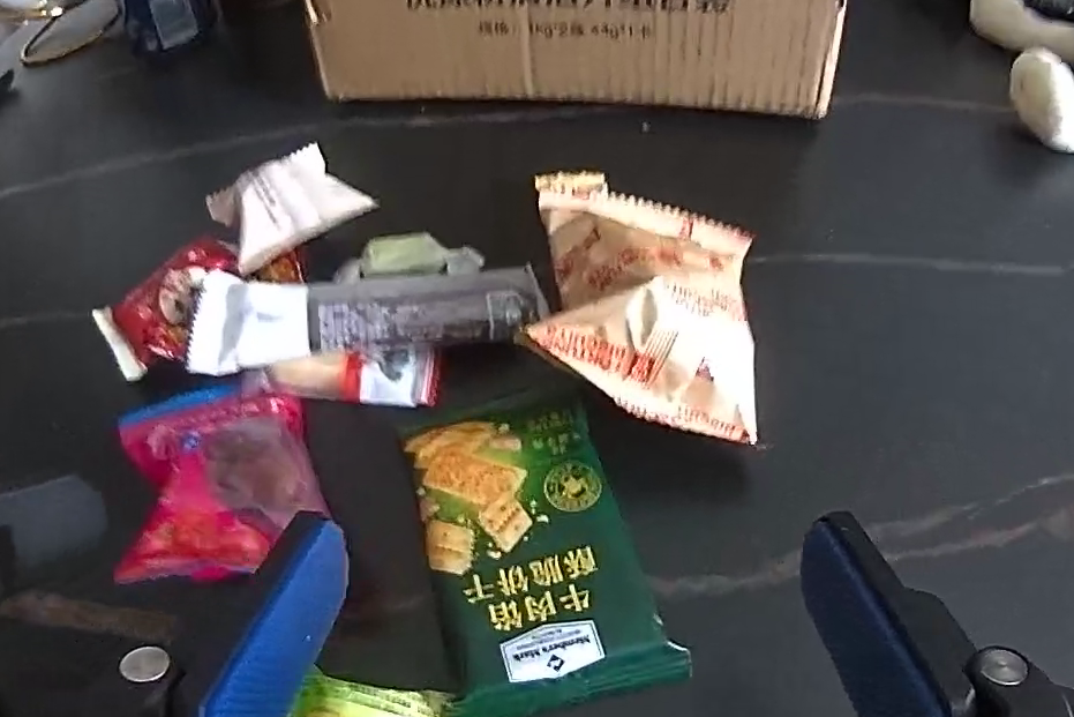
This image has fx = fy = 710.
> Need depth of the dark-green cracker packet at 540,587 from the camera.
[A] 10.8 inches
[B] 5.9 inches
B
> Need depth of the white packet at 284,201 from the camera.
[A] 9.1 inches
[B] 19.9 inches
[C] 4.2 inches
A
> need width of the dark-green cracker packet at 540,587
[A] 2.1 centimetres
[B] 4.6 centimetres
B
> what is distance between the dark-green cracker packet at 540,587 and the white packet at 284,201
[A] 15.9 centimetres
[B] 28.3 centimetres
A
